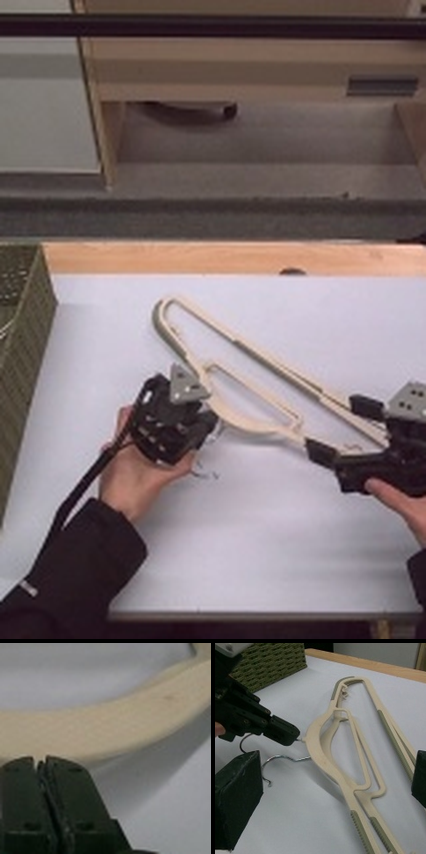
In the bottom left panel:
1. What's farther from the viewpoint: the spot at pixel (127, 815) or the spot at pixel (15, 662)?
The spot at pixel (15, 662).
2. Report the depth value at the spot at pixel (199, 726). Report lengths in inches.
6.8 in.
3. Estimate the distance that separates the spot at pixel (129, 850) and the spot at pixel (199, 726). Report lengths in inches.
4.0 in.
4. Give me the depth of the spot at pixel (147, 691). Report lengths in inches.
5.9 in.
